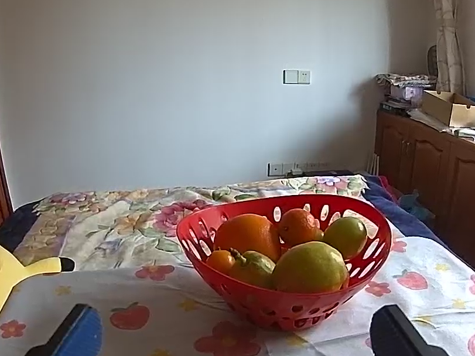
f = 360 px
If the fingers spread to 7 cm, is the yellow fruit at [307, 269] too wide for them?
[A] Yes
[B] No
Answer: [B]
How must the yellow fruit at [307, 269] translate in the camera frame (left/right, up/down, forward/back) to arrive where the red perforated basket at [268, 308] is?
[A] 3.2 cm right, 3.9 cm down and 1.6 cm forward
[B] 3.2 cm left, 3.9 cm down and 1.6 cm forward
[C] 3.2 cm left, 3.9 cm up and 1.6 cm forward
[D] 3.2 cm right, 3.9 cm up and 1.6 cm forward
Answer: [B]
